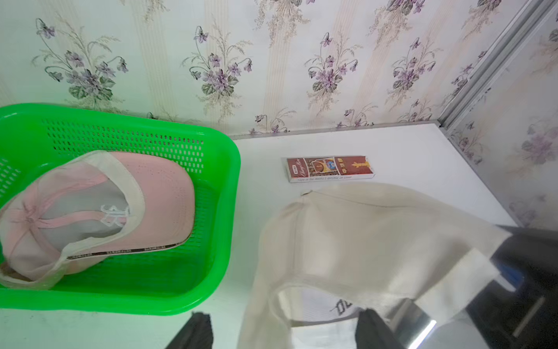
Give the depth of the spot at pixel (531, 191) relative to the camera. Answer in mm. I'd estimate 617 mm.
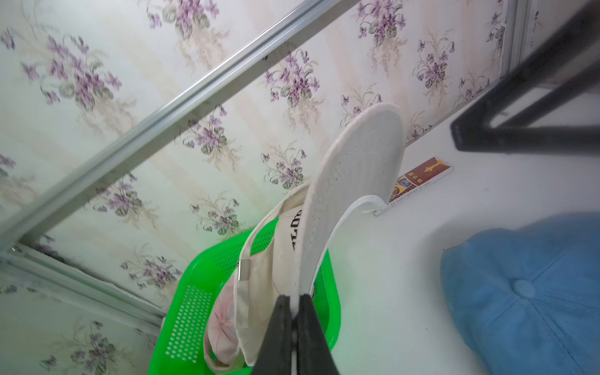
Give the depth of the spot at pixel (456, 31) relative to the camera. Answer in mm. I'd estimate 517 mm.
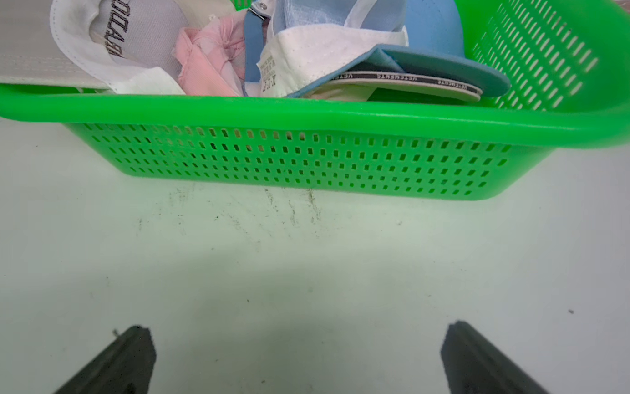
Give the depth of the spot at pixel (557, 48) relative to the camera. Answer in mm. I'd estimate 192 mm.
